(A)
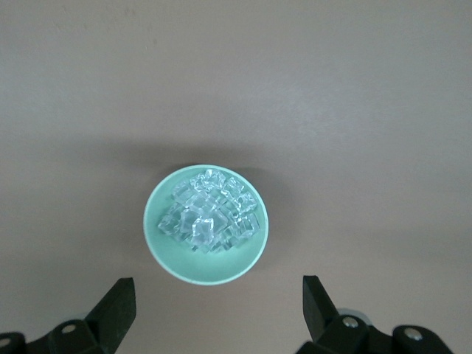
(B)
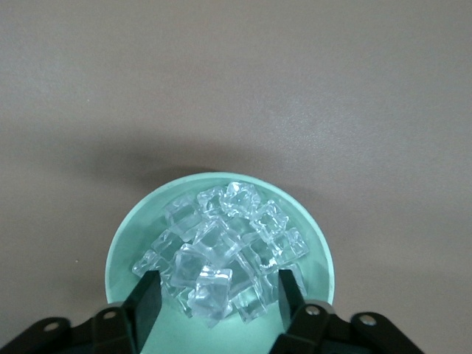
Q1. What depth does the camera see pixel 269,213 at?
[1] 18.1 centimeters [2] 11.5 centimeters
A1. 1

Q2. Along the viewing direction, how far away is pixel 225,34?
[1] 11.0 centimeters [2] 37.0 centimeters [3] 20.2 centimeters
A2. 3

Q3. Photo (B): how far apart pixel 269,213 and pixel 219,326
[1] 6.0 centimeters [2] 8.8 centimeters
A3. 2

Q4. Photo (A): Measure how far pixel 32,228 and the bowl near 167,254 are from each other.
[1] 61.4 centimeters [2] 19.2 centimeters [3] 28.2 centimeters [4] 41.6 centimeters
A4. 2

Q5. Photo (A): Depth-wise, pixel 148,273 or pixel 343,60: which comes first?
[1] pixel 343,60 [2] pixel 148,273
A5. 1

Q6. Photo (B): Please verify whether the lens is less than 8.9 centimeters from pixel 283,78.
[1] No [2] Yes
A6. 1

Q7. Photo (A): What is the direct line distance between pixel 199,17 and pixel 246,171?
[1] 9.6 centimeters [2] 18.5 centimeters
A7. 2

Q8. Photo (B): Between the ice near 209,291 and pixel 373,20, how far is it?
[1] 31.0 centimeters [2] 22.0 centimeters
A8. 2

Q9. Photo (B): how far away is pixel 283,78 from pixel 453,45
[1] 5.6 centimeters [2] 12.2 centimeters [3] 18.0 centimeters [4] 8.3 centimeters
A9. 2

